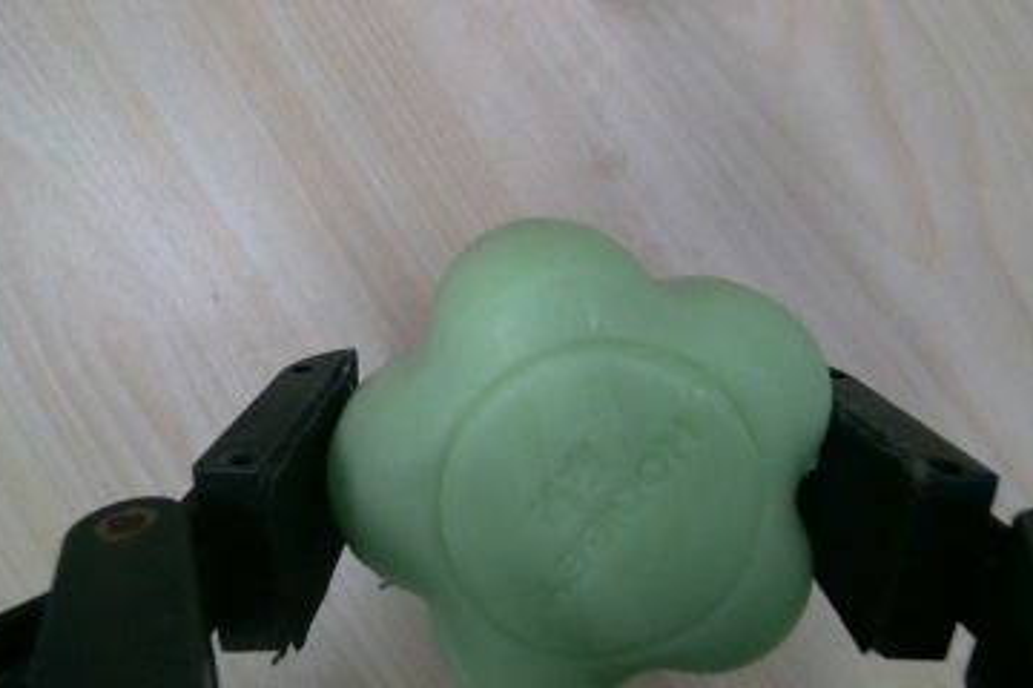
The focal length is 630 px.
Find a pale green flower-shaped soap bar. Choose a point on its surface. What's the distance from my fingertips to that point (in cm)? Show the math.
Where the fingertips would meet: at (544, 379), depth ≈ 11.2 cm
Pale green flower-shaped soap bar: at (575, 454), depth ≈ 6.8 cm
Forward = object depth - fingertip depth = 6.8 - 11.2 = -4.4 cm
Right of the fingertips ≈ 0.0 cm
Down from the fingertips ≈ 0.6 cm
Distance = sqrt(forward^2 + right^2 + down^2) = sqrt((-4.4)^2 + 0.0^2 + 0.6^2) = 4.4 cm
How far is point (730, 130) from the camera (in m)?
0.144
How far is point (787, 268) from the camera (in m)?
0.144
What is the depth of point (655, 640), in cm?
7.2
